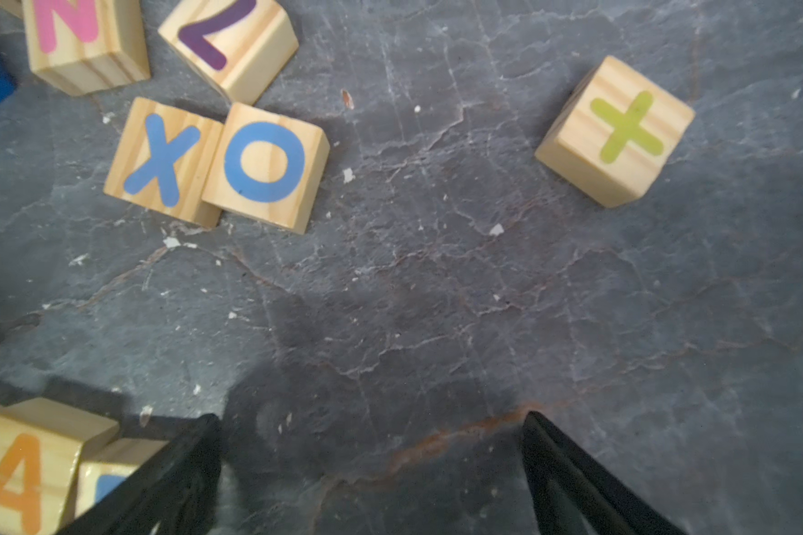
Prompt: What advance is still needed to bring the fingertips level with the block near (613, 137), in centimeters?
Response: 3.3 centimeters

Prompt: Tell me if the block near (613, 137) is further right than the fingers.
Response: yes

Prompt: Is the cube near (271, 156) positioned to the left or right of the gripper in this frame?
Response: left

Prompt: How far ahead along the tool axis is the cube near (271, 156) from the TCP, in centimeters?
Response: 3.3 centimeters

